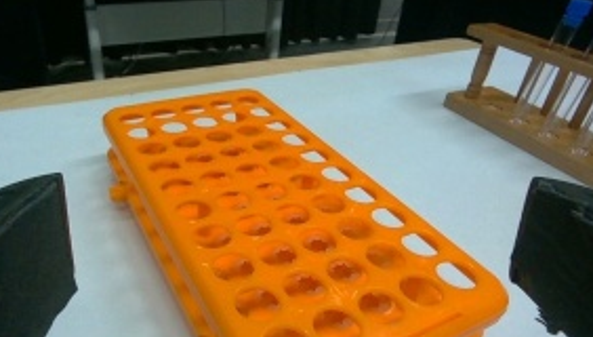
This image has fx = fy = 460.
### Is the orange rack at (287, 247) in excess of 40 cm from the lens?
No.

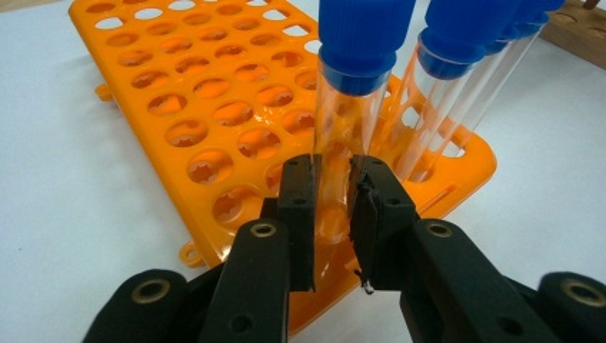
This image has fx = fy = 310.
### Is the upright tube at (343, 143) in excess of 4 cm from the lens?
Yes.

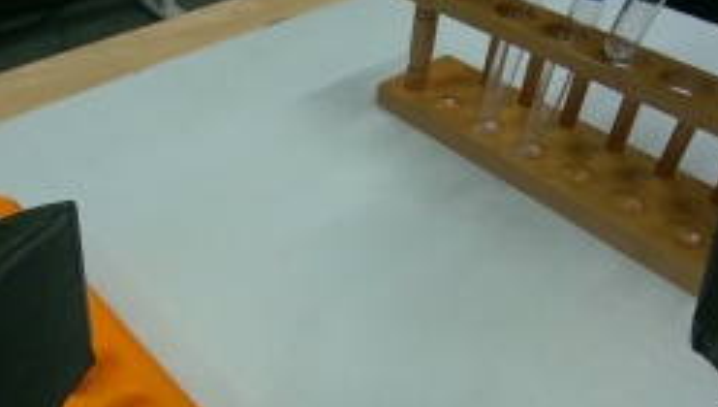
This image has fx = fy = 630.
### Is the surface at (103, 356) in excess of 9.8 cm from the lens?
Yes.

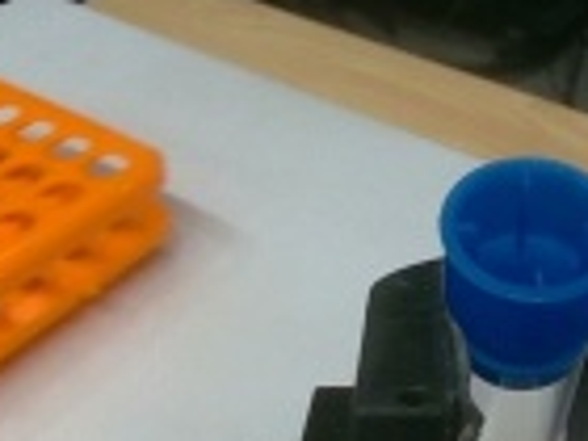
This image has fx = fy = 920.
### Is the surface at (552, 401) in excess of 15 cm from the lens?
No.

